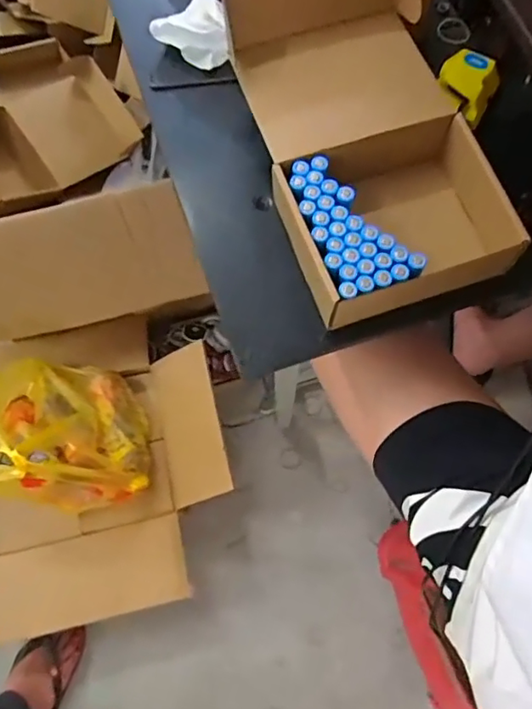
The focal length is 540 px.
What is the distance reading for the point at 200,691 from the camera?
3.137 ft

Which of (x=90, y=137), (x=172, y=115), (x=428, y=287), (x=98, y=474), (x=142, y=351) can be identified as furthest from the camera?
(x=142, y=351)

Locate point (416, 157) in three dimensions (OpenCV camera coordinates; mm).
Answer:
(131, -171, 472)

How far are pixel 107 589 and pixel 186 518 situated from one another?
0.598 ft

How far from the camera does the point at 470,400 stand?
1.736ft

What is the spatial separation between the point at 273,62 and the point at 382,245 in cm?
19.5

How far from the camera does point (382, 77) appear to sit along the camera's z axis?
19.32 inches

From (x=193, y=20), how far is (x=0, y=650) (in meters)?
1.084

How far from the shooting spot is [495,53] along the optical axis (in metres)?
0.511

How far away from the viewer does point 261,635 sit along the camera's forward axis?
3.225 ft

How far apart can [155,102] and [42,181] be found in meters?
0.473

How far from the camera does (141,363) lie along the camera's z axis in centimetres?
102.4

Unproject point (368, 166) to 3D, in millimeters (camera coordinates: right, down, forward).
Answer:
(89, -162, 470)

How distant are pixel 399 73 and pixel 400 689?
97.6 cm

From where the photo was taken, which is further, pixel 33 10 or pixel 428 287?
pixel 33 10

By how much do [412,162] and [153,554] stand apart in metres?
0.747

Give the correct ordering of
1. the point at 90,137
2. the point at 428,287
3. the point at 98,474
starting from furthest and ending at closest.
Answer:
the point at 90,137 → the point at 98,474 → the point at 428,287

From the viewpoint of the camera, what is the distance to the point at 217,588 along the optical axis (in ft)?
3.285

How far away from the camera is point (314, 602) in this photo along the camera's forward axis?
0.999 m

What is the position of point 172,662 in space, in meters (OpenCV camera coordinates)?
(-0.168, 0.560, 0.975)

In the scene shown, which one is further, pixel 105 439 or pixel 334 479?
pixel 334 479

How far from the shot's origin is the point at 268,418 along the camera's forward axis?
1.104 m
